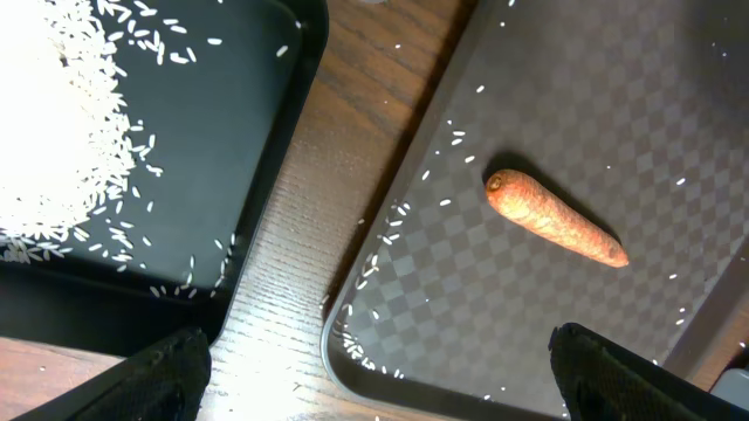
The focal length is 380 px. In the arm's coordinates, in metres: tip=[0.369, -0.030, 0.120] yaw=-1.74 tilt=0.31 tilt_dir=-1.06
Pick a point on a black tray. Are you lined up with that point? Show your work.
Black tray: pixel (217, 104)
Spot straight below the gripper: (321, 213)
Gap right in the picture ≈ -0.050 m
Gap up in the picture ≈ 0.059 m
Picture right, in the arm's axes = (cos(yaw), sin(yaw)) = (cos(-1.74), sin(-1.74)) = (-0.168, -0.986)
Picture up, in the arm's axes = (-sin(yaw), cos(yaw)) = (0.986, -0.168)
Move = gap right × picture right + gap up × picture up = -0.050 × (-0.168, -0.986) + 0.059 × (0.986, -0.168) = (0.067, 0.039) m
Target = tip + move = (0.369, -0.030) + (0.067, 0.039) = (0.436, 0.009) m
Distance to move = √(0.067² + 0.039²) = 0.078 m
Lined up (within 0.02 m)? 0.078 ≥ 0.02, so no
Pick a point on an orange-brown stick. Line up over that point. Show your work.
Orange-brown stick: pixel (523, 202)
Spot straight below the gripper: (321, 213)
Gap right in the picture ≈ 0.110 m
Gap up in the picture ≈ 0.008 m
Picture right, in the arm's axes = (cos(yaw), sin(yaw)) = (cos(-1.74), sin(-1.74)) = (-0.168, -0.986)
Picture up, in the arm's axes = (-sin(yaw), cos(yaw)) = (0.986, -0.168)
Move = gap right × picture right + gap up × picture up = 0.110 × (-0.168, -0.986) + 0.008 × (0.986, -0.168) = (-0.011, -0.110) m
Target = tip + move = (0.369, -0.030) + (-0.011, -0.110) = (0.358, -0.140) m
Distance to move = √((-0.011)² + (-0.110)²) = 0.111 m
Already lined up (within 0.02 m)? 0.111 ≥ 0.02, so no
